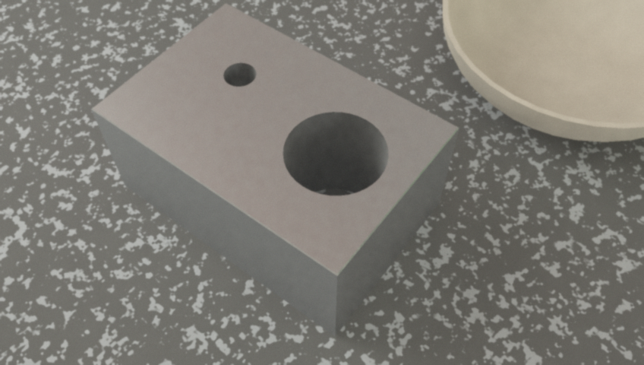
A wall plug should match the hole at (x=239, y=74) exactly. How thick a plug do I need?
roughly 1.6 cm
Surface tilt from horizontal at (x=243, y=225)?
roughly 90°
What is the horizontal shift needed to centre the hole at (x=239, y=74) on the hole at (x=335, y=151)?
roughly 6.4 cm
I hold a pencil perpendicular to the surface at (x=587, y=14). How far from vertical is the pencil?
roughly 30°
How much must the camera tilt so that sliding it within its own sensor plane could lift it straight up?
roughly 55°
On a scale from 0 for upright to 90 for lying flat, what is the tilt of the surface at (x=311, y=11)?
roughly 90°
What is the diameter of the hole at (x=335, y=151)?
roughly 4.6 cm
